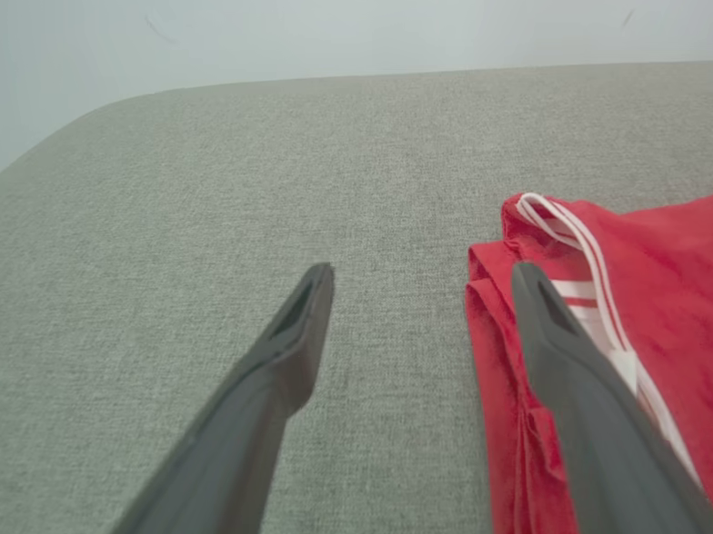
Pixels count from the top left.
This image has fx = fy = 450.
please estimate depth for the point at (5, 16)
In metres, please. About 0.598 metres
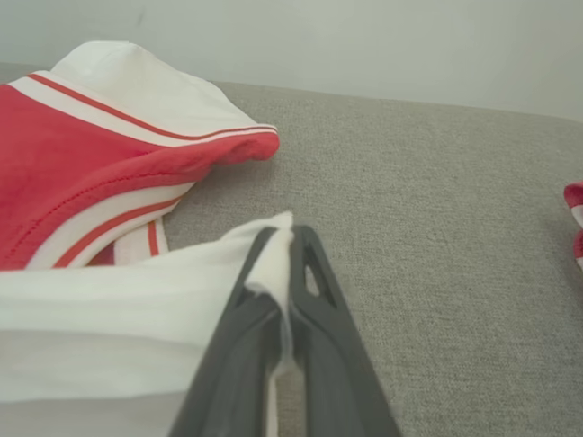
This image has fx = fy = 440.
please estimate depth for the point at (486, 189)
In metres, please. About 0.254 metres
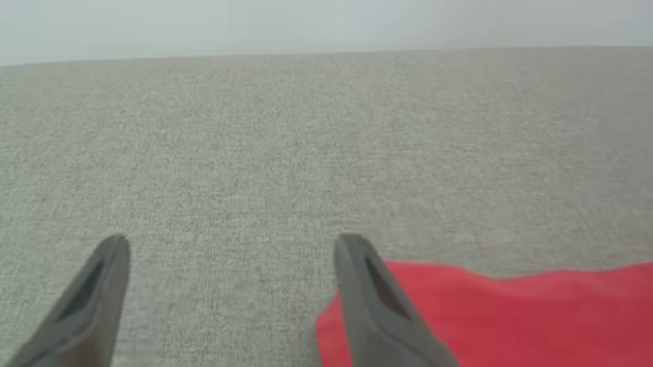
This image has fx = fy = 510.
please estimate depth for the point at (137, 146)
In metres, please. About 0.246 metres
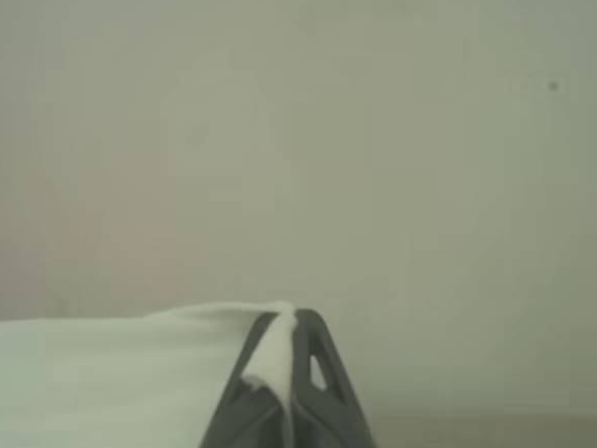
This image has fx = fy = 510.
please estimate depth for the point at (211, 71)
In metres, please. About 0.392 metres
